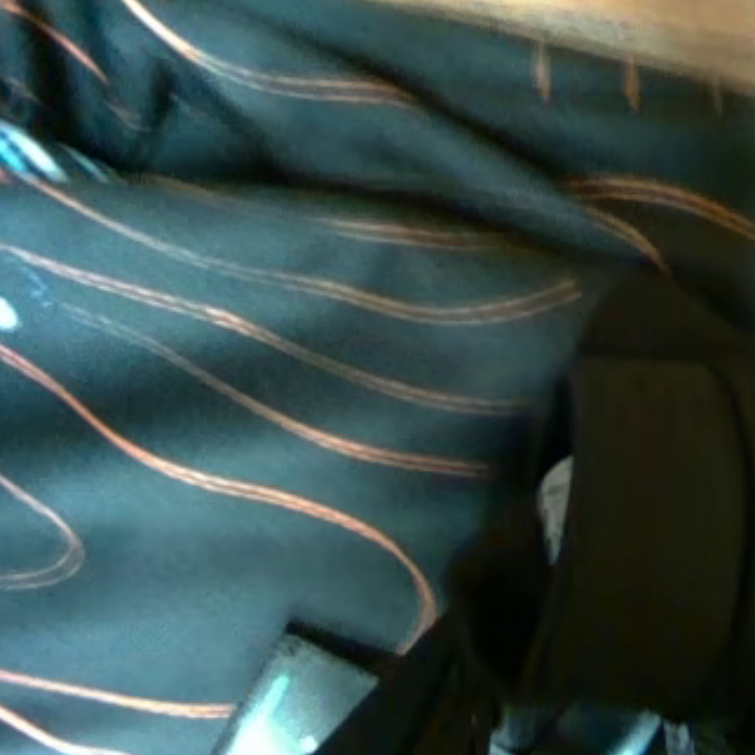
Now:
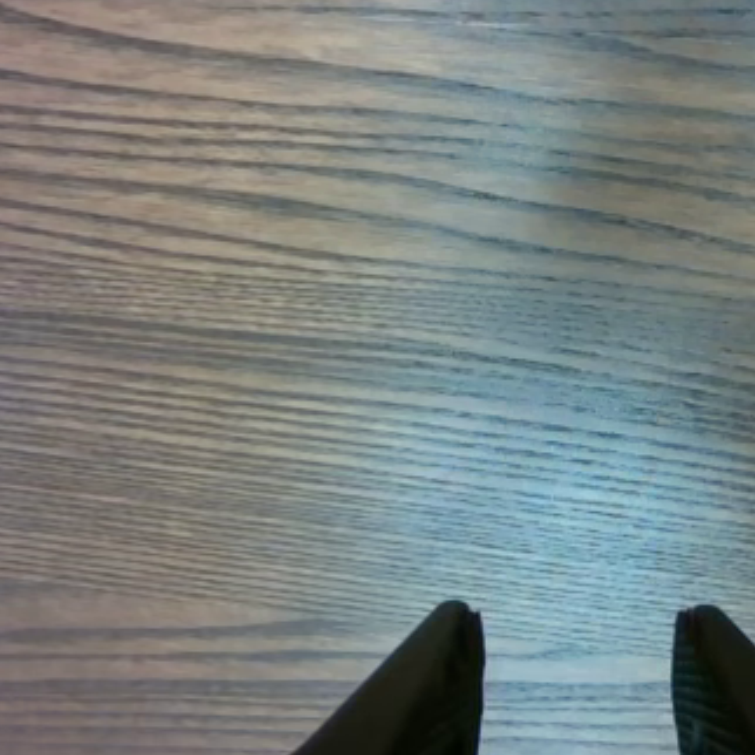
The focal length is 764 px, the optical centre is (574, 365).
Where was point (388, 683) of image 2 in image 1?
on the gripper
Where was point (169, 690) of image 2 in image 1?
out of view
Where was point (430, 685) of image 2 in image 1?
on the gripper
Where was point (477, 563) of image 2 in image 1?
out of view
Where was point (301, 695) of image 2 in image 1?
out of view
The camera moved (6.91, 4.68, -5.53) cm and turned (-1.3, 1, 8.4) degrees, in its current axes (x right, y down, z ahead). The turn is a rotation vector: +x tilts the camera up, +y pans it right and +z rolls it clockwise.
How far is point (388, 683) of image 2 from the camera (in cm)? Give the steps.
Same point in image 1: it moves with the camera, so can't triangulate
Estimated depth ~ 7.0 cm
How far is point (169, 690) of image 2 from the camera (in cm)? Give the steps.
Same point in image 1: out of view, so can't triangulate
Estimated depth ~ 24.2 cm
